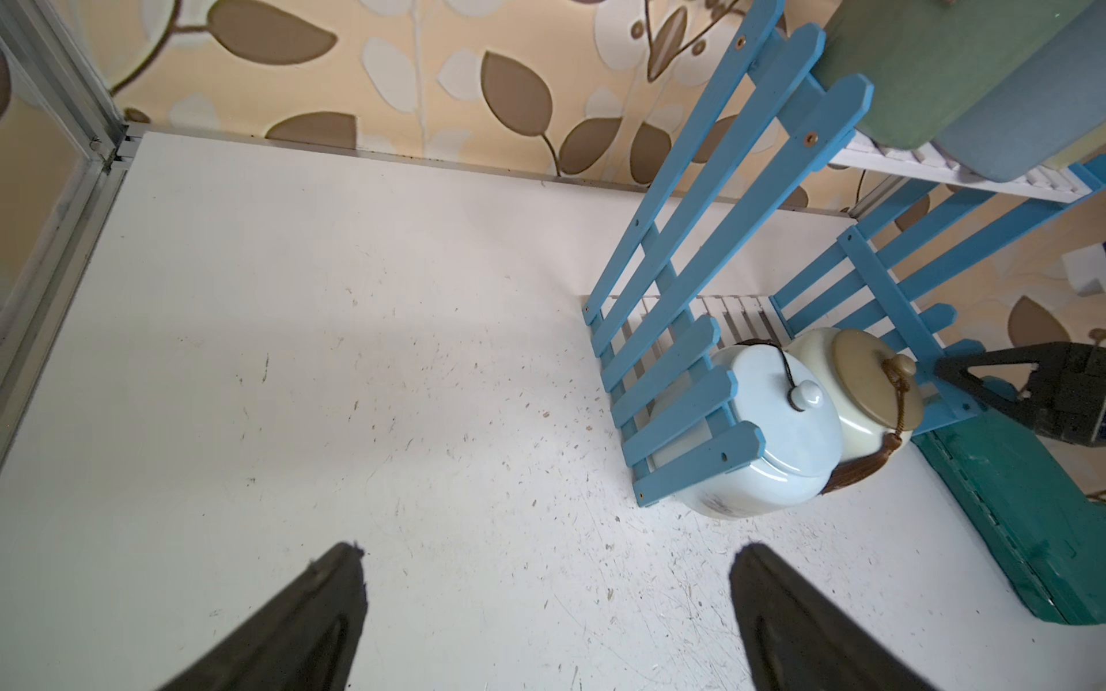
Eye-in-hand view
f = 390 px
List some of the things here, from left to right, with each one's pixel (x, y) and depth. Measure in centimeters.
blue wooden rack: [661, 379]; 31.2 cm
cream ceramic jar: [847, 363]; 34.8 cm

